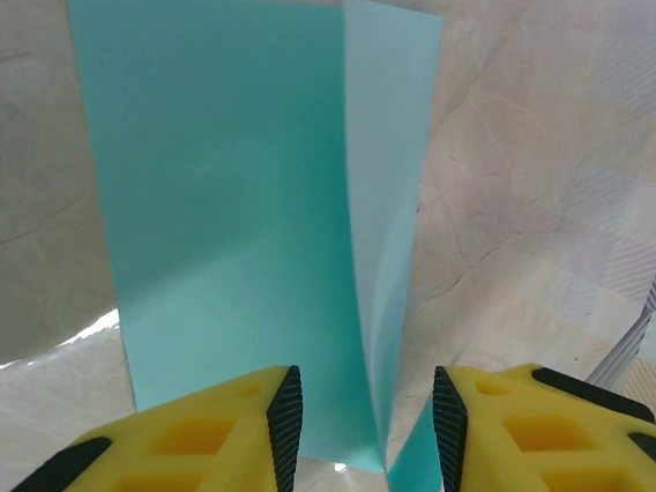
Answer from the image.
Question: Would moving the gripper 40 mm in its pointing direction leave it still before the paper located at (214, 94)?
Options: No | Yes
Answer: No

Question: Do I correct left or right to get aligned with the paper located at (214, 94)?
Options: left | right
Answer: left

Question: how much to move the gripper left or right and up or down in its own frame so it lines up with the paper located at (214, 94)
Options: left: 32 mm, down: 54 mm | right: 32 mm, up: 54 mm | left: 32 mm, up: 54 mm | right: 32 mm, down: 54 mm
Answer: left: 32 mm, up: 54 mm

